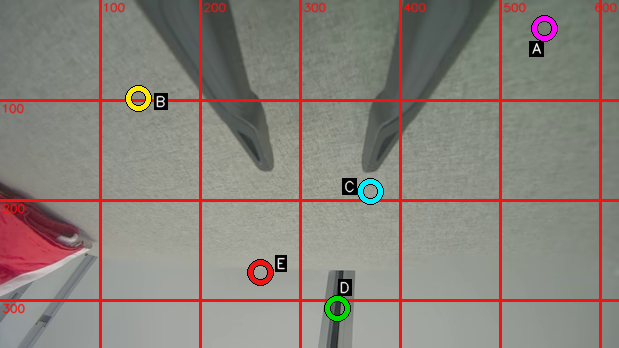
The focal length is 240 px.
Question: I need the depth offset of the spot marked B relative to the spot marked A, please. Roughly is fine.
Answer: By about 47mm.

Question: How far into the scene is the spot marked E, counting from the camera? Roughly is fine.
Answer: 649mm or so.

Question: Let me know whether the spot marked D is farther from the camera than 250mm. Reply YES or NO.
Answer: YES.

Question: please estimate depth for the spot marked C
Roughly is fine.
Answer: Its depth is about 151mm.

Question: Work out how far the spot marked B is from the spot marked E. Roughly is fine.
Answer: Around 603mm, point to point.

